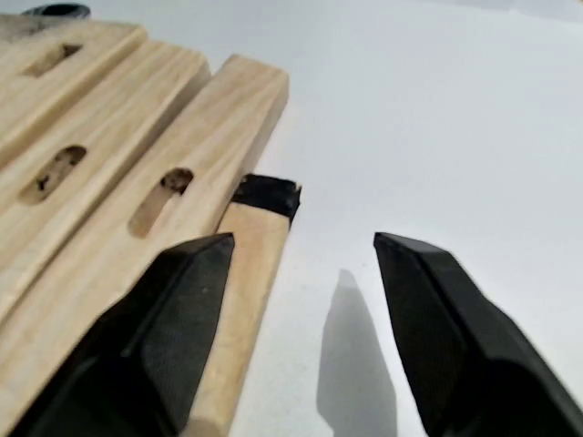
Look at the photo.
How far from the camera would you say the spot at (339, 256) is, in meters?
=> ~0.117 m.
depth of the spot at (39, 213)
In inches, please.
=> ~3.7 in.
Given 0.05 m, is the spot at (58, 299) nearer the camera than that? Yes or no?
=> No.
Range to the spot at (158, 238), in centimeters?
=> ~9.7 cm.
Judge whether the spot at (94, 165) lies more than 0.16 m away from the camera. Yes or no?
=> No.
